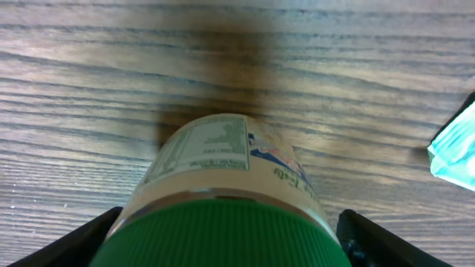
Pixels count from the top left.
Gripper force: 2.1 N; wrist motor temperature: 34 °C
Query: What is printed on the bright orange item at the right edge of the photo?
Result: The item at the right edge is turquoise, not orange, and no printing can be made out on it.
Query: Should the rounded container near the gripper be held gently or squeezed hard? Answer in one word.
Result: Gently
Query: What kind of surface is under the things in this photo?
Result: It is a brownish-grey surface with a streaky wood grain.
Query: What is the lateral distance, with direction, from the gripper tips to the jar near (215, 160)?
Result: 0.2 inches left.
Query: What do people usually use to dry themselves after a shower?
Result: A towel
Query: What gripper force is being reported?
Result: 2.1 N
